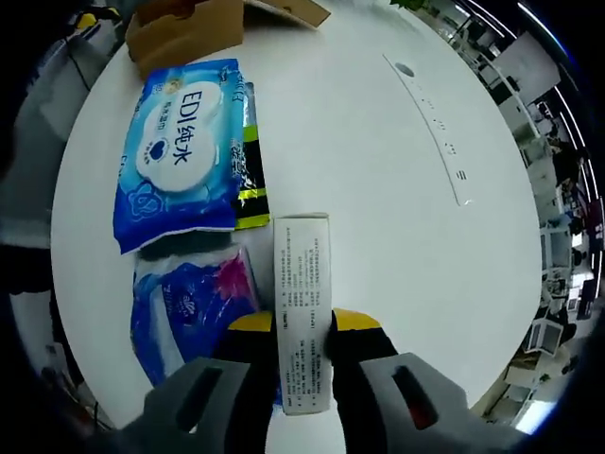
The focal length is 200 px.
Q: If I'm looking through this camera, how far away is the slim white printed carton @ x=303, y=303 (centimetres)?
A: It's about 9.0 centimetres away.
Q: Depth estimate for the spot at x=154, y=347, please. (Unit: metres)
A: About 0.072 metres from the camera.
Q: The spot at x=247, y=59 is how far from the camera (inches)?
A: The depth is 7.4 inches.
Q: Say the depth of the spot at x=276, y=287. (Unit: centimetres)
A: The camera is 9.2 centimetres from the spot at x=276, y=287.
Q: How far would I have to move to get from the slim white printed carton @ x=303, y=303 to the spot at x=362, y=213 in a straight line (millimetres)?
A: roughly 109 millimetres
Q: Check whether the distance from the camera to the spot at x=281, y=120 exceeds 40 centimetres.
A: Nope.
